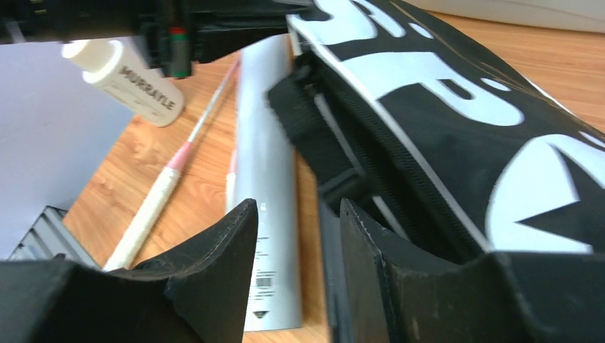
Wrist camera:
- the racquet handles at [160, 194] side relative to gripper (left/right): Left.
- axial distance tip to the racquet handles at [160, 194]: 6.1 inches.
